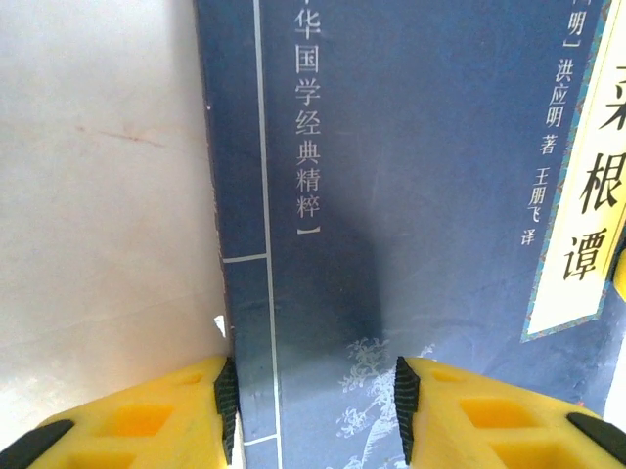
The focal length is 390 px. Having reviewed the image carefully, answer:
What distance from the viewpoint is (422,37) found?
0.072m

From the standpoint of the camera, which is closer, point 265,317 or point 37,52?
point 37,52

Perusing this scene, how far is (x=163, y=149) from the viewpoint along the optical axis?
70 millimetres

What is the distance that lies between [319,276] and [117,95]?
0.051 meters

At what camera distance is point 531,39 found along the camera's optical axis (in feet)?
0.265

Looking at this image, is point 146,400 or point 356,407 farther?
point 356,407

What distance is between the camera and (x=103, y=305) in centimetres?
7.7

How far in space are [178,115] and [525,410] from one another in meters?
0.080

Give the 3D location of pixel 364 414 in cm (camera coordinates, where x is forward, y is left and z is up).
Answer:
(10.3, -1.4, -4.9)

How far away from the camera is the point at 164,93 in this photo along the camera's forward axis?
2.65 inches

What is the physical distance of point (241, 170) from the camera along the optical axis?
2.75 inches

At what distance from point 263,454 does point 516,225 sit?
0.287ft

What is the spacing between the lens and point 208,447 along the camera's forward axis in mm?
69

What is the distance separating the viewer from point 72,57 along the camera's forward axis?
61 mm

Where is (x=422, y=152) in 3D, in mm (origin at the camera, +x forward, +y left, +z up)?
(81, -23, 17)

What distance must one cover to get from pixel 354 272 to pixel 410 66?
0.043 metres
